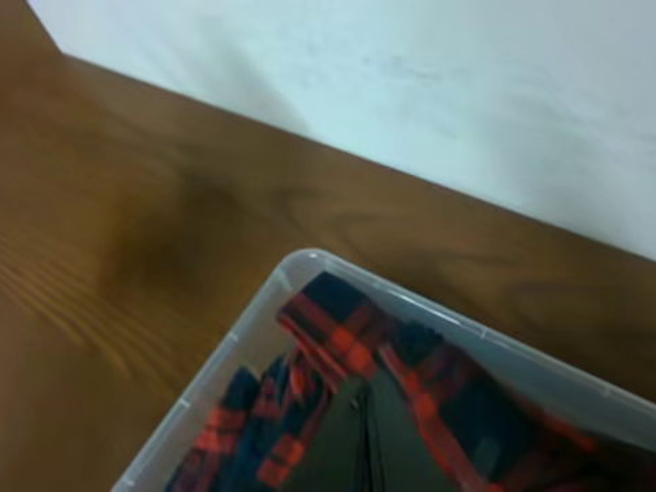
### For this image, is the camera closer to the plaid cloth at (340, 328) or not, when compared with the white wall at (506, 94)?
Yes.

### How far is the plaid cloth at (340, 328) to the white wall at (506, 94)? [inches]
10.5 in.

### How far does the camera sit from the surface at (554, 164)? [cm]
41.8 cm.

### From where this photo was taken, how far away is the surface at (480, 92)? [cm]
40.1 cm.

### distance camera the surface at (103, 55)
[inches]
28.1 in.

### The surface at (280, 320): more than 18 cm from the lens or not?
Yes.

